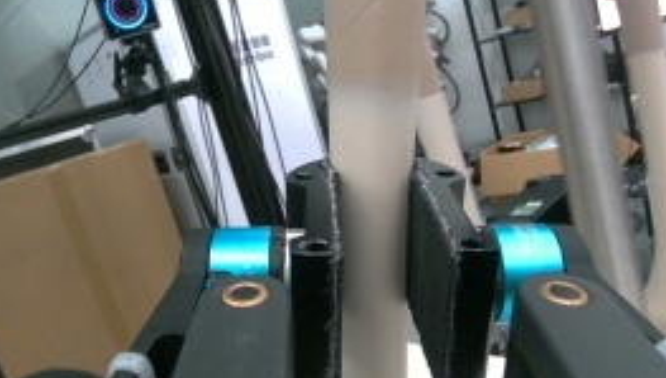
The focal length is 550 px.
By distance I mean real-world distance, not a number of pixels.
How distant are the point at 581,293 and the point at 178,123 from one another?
4.703ft

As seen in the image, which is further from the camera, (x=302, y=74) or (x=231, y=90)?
(x=302, y=74)

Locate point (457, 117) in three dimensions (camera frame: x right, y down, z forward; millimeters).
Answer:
(760, -437, 3418)

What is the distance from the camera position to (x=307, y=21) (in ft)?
10.926

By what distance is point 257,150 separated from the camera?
1.502 meters

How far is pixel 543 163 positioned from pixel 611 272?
238.9 cm

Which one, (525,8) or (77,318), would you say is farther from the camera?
(525,8)

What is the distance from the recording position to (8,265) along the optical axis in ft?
5.635

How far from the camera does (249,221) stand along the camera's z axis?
61.66 inches

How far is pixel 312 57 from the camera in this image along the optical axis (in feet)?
9.145

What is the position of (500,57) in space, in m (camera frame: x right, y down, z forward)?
(0.931, -0.737, 3.102)

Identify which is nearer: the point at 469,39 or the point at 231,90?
the point at 231,90

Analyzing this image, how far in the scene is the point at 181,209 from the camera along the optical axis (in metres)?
2.215

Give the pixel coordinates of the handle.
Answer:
[373,199]

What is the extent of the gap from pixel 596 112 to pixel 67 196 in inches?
76.81

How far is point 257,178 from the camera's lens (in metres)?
1.498

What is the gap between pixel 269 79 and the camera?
7.840 ft

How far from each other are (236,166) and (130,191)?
713 millimetres
